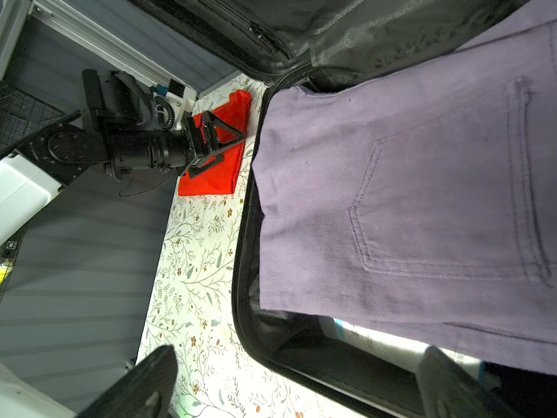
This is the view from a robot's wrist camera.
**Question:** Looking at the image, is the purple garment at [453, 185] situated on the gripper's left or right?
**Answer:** right

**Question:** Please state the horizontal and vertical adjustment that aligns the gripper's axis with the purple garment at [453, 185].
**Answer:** right: 122 mm, then up: 22 mm

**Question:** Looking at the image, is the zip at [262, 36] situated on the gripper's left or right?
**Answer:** left

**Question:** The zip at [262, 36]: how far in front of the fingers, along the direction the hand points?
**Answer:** 289 mm

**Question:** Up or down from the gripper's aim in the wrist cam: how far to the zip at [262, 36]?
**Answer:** up: 133 mm

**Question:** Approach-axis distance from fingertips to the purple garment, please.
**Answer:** 120 mm

